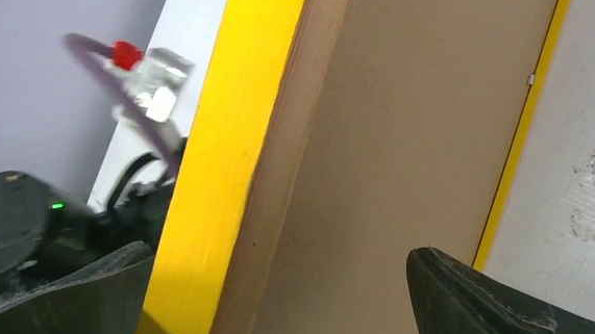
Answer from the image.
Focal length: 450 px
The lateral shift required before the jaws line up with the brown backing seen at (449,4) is 6 centimetres to the right.
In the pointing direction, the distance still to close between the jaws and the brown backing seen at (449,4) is 9 centimetres.
